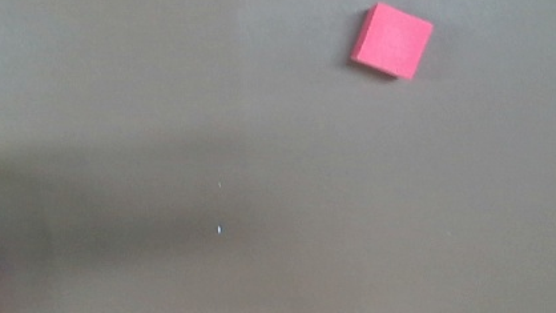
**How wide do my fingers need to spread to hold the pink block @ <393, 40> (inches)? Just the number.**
2.6

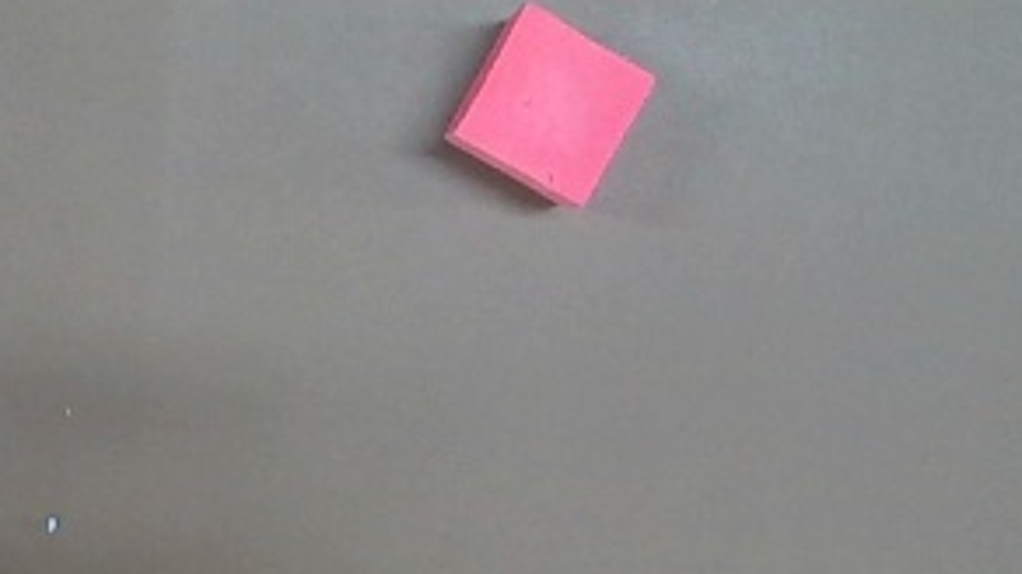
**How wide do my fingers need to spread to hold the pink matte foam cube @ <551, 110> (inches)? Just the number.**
2.4

